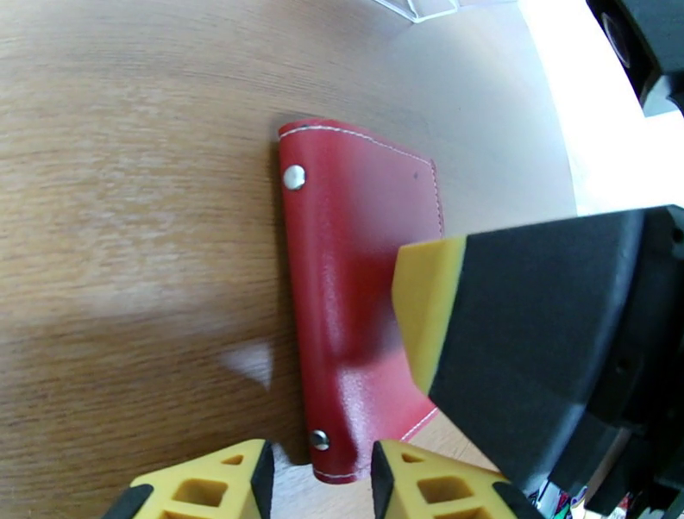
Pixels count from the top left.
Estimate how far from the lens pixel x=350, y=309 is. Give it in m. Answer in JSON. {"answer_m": 0.094}
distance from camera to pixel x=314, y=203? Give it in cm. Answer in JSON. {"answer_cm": 9.2}
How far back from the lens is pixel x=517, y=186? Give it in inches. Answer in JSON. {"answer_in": 9.5}
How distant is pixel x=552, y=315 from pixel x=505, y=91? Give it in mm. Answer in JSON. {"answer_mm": 274}
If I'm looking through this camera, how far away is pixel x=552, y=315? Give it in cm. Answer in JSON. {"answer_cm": 5.3}
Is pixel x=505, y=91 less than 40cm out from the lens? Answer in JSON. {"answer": true}
